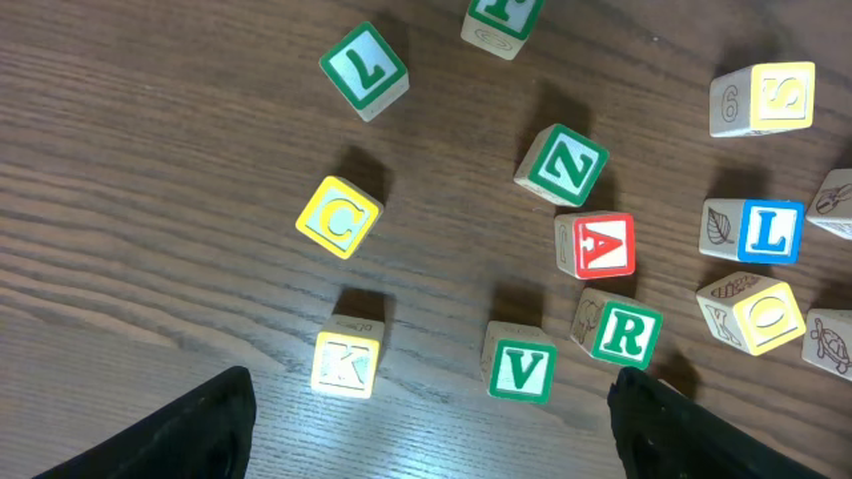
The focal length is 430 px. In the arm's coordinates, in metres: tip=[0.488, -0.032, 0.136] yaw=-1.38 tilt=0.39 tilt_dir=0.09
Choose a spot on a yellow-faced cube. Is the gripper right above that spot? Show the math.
Yellow-faced cube: at (341, 213)
Going straight down, the gripper lands at: (415, 284)
Gap right in the picture ≈ -0.034 m
Gap up in the picture ≈ 0.038 m
Picture right, in the arm's axes = (cos(yaw), sin(yaw)) = (cos(-1.38), sin(-1.38)) = (0.190, -0.982)
Picture up, in the arm's axes = (-sin(yaw), cos(yaw)) = (0.982, 0.190)
Move = gap right × picture right + gap up × picture up = -0.034 × (0.190, -0.982) + 0.038 × (0.982, 0.190) = (0.031, 0.041) m
Target = tip + move = (0.488, -0.032) + (0.031, 0.041) = (0.519, 0.009) m
Length of the move = √(0.031² + 0.041²) = 0.051 m
Lined up (within 0.02 m)? 0.051 ≥ 0.02, so no
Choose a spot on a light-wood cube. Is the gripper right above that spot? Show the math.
Light-wood cube: at (747, 304)
Going straight down, the gripper lands at: (415, 284)
Gap right in the picture ≈ 0.162 m
Gap up in the picture ≈ -0.003 m
Picture right, in the arm's axes = (cos(yaw), sin(yaw)) = (cos(-1.38), sin(-1.38)) = (0.190, -0.982)
Picture up, in the arm's axes = (-sin(yaw), cos(yaw)) = (0.982, 0.190)
Move = gap right × picture right + gap up × picture up = 0.162 × (0.190, -0.982) + (-0.003) × (0.982, 0.190) = (0.028, -0.160) m
Target = tip + move = (0.488, -0.032) + (0.028, -0.160) = (0.516, -0.192) m
Length of the move = √(0.028² + (-0.160)²) = 0.162 m
Lined up (within 0.02 m)? 0.162 ≥ 0.02, so no
